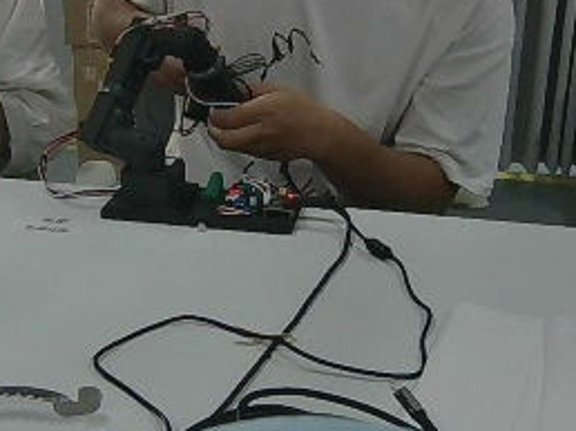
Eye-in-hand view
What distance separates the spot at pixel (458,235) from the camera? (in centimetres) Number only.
104.3
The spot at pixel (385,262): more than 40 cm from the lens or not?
Yes.
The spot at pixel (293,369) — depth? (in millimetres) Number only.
793
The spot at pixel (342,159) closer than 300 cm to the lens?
Yes.
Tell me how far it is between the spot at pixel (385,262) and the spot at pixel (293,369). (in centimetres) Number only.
21.8
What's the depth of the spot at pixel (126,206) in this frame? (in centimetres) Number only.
106.3
